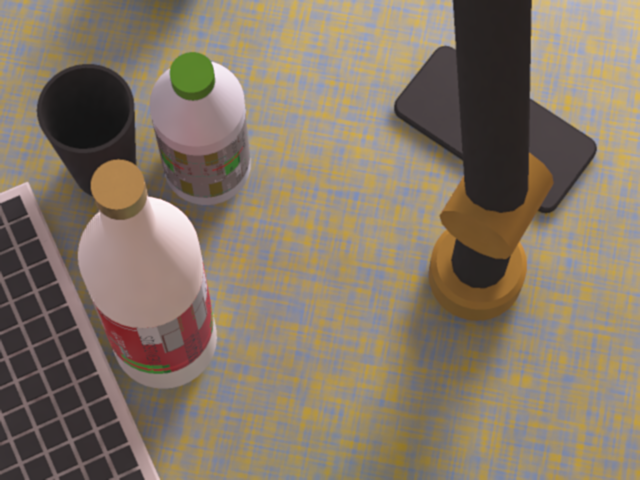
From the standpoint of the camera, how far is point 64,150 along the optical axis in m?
1.14

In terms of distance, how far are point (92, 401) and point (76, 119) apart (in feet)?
0.68

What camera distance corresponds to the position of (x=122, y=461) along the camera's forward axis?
1.16m

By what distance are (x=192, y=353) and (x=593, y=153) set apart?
34.5 centimetres

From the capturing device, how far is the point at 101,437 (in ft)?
3.83

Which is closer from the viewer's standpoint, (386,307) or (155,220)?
(155,220)

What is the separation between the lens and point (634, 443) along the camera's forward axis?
1.18 meters

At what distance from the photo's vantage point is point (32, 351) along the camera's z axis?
1.19 meters

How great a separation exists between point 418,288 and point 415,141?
11.8cm

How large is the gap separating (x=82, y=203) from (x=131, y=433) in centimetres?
18.6

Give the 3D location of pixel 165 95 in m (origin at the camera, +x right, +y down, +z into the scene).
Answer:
(-0.106, -0.099, 1.131)

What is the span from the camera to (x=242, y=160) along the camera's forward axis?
3.963 ft

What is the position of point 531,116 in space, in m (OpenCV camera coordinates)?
(0.161, -0.094, 1.261)

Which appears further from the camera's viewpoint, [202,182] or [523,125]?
[202,182]

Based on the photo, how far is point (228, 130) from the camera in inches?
44.95

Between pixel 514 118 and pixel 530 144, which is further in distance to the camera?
pixel 530 144

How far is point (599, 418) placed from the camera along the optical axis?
1.19m
